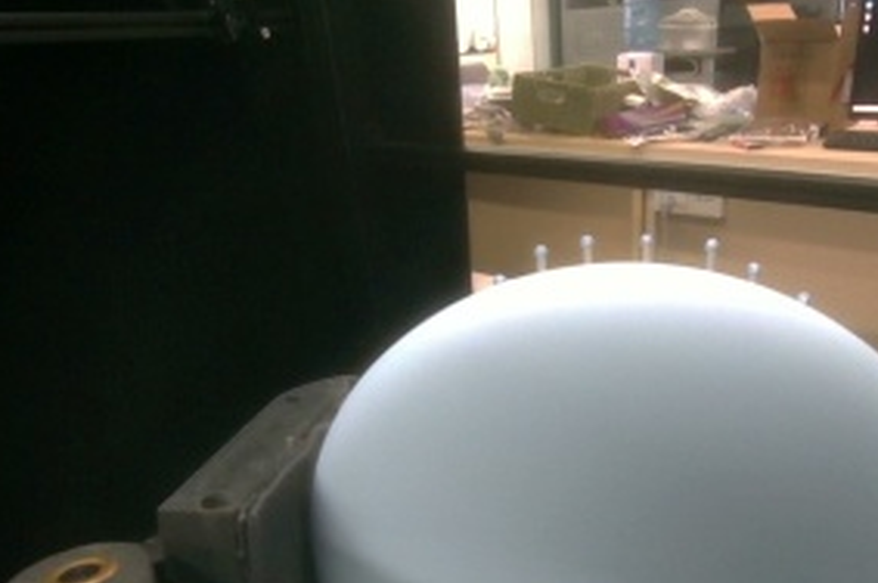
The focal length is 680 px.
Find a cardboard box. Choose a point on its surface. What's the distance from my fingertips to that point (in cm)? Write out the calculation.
Where the fingertips would meet: at (595, 408), depth ~ 11.2 cm
Cardboard box: at (805, 63), depth ~ 152.5 cm
Forward = object depth - fingertip depth = 152.5 - 11.2 = 141.3 cm
Right of the fingertips ~ 58.9 cm
Down from the fingertips ~ -70.1 cm
Distance = sqrt(forward**2 + right**2 + down**2) = sqrt(141.3**2 + 58.9**2 + (-70.1)**2) = 168.4 cm
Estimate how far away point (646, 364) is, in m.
0.072
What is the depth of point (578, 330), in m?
0.074
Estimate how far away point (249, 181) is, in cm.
127.1
